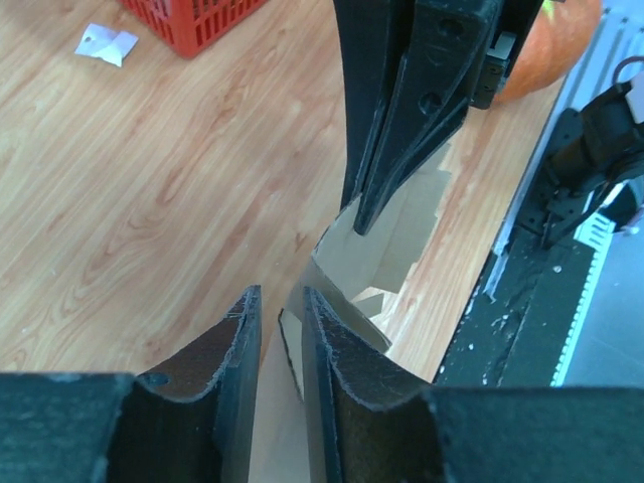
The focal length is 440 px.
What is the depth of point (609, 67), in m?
0.625
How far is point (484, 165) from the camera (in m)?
0.558
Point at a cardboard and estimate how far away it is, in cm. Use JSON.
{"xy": [343, 263], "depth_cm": 22.2}
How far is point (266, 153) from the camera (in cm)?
52.8
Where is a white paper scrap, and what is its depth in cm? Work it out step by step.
Location: (104, 43)
Endpoints: (82, 37), (129, 51)
Apparent size = √((129 − 82)² + (51 − 37)²) = 49 px
True size ≈ 6.4 cm
Distance = focal length × true size / apparent size = 440 × 6.4 / 49 = 57.5 cm
